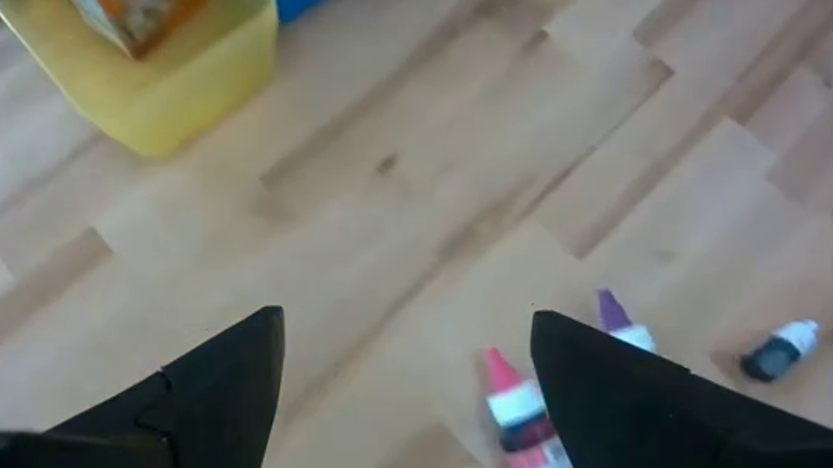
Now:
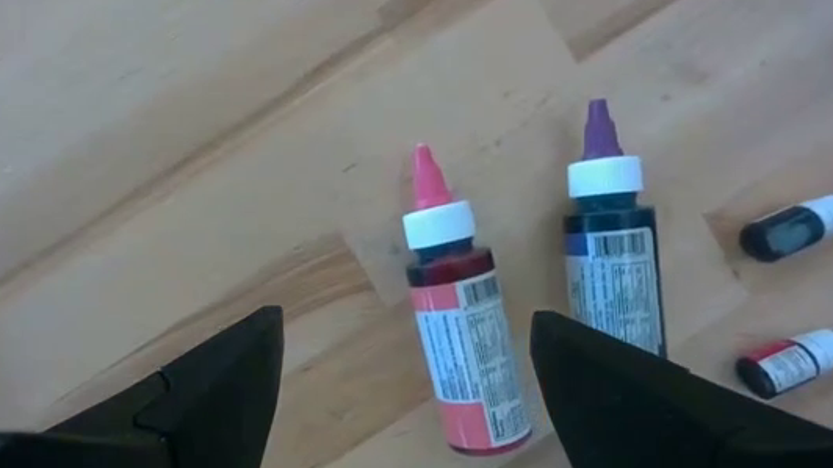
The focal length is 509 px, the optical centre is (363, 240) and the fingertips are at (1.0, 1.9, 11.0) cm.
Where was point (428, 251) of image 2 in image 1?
[513, 423]
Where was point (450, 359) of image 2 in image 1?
out of view
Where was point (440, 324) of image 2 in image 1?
out of view
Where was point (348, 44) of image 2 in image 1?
[417, 280]
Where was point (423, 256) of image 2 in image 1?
[511, 427]
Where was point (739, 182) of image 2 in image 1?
[724, 323]
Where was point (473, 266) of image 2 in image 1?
[550, 430]
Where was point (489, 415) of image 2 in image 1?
out of view
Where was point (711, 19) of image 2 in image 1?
[664, 215]
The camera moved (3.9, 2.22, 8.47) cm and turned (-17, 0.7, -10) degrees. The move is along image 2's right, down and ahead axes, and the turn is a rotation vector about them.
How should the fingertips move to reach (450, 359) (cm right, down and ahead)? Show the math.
In image 1: out of view, so can't triangulate
Depth: about 19.0 cm
Right of the camera = (x - centre x) * depth / focal length = (450 - 363) * 19.0 / 509 = 3.2 cm
Down from the camera = (y - centre y) * depth / focal length = (359 - 240) * 19.0 / 509 = 4.4 cm
Offset = (right, down, depth) - fingertips = (3.2, 4.4, 19.0) - (1.0, 1.9, 11.0) = (2.2, 2.5, 8.0) cm
Between the fingers? no
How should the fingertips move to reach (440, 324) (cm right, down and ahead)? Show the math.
In image 1: out of view, so can't triangulate
Depth: about 19.0 cm
Right of the camera = (x - centre x) * depth / focal length = (440 - 363) * 19.0 / 509 = 2.9 cm
Down from the camera = (y - centre y) * depth / focal length = (324 - 240) * 19.0 / 509 = 3.1 cm
Offset = (right, down, depth) - fingertips = (2.9, 3.1, 19.0) - (1.0, 1.9, 11.0) = (1.9, 1.2, 8.0) cm
Between the fingers? no
